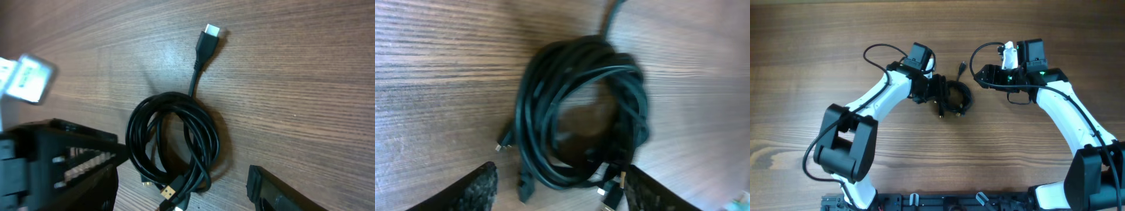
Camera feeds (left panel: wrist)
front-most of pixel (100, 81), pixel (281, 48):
Pixel (281, 48).
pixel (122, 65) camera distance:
0.30 m.
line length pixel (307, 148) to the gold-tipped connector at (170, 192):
0.14 m.
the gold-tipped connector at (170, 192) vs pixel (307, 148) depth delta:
0.03 m.
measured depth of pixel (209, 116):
0.20 m.
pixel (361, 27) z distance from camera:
0.15 m.
